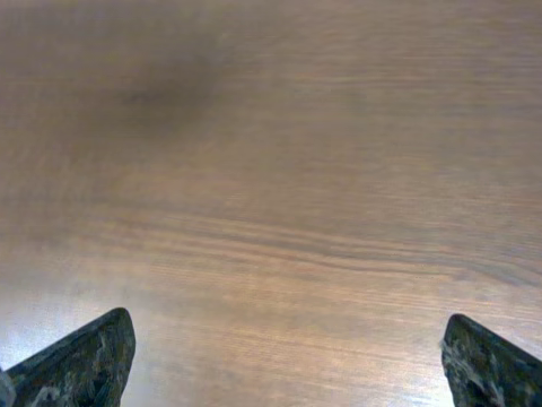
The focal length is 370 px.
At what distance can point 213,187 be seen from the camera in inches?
14.45

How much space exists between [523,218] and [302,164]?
199 mm

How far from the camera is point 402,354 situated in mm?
308

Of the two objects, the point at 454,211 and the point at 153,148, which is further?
the point at 153,148

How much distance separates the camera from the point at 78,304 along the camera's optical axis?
0.383m

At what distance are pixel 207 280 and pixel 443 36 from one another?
323mm

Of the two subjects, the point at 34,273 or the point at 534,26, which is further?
the point at 34,273

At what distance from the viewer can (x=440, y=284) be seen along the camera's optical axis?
1.012 ft

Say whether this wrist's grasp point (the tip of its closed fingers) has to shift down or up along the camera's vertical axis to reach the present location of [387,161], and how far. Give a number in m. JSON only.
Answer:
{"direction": "up", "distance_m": 0.073}

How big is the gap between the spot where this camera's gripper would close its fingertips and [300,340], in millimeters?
251

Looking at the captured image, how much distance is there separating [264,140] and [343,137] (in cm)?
7.7

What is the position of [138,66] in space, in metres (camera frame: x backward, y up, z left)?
(-0.406, 0.150, 0.144)

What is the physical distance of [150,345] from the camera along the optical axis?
360 millimetres

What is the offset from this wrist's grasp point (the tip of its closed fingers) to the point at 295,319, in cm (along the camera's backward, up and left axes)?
(-23.8, -7.1, -1.7)

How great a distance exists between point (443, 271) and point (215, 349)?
218 millimetres

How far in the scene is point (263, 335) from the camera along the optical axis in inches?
13.27

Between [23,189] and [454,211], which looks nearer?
[454,211]

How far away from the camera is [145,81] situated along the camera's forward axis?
0.401m

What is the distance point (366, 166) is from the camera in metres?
0.336

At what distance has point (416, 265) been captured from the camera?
315 mm

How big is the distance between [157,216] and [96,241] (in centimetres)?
7.2

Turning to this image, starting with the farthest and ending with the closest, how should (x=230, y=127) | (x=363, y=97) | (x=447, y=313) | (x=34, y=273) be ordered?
(x=34, y=273) → (x=230, y=127) → (x=363, y=97) → (x=447, y=313)

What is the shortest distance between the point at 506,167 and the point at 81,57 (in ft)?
1.497

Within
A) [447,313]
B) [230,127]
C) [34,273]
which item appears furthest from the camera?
[34,273]

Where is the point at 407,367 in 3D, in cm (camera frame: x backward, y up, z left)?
(-30.6, -14.0, -11.7)

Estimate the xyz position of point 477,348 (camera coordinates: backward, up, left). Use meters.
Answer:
(-0.078, -0.032, -0.046)

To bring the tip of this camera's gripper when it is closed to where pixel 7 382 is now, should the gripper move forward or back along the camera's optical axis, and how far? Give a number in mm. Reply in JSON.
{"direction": "back", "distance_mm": 32}
